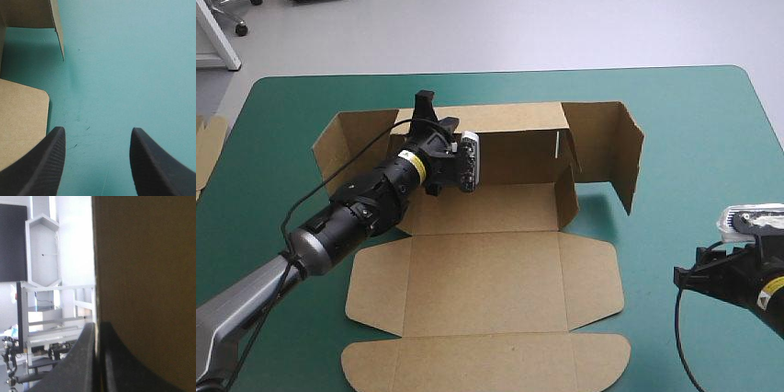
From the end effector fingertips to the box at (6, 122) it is 247 mm.
